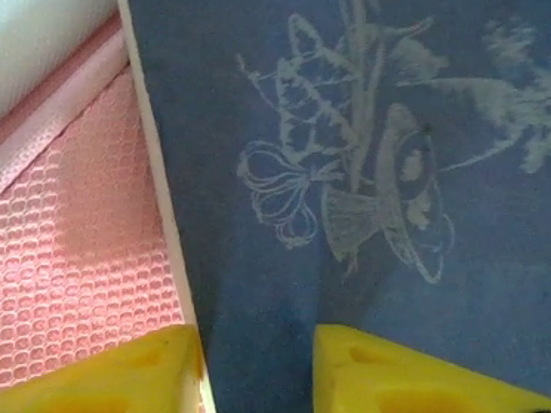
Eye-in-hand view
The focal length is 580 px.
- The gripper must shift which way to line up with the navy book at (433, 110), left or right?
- Right.
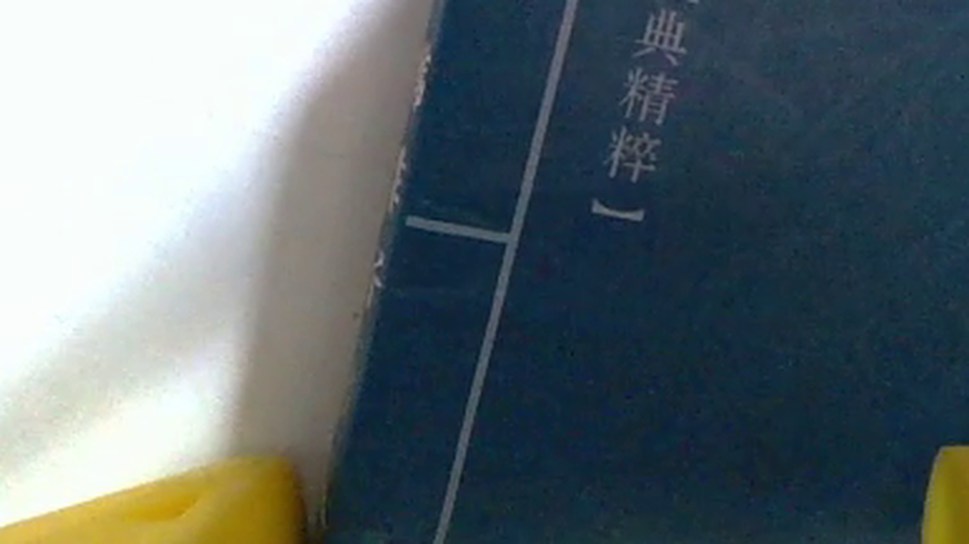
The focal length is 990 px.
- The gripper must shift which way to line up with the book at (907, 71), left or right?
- Right.
